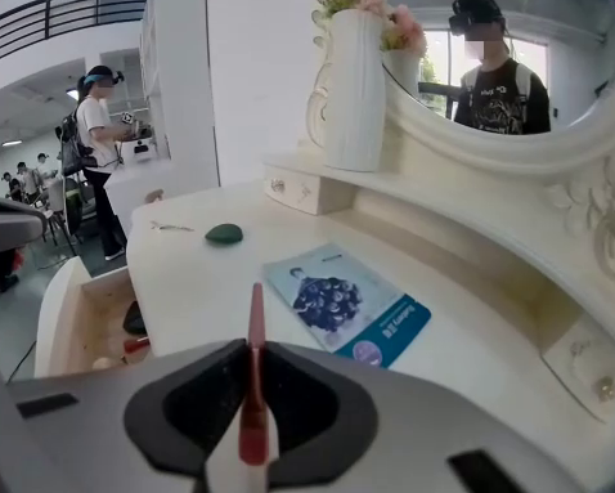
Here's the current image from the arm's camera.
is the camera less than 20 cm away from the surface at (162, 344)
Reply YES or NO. YES
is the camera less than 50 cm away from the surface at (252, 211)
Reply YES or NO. YES
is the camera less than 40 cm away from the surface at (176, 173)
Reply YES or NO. NO
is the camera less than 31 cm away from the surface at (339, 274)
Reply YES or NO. YES
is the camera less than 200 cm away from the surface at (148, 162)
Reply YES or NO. YES
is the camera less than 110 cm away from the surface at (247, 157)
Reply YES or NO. YES
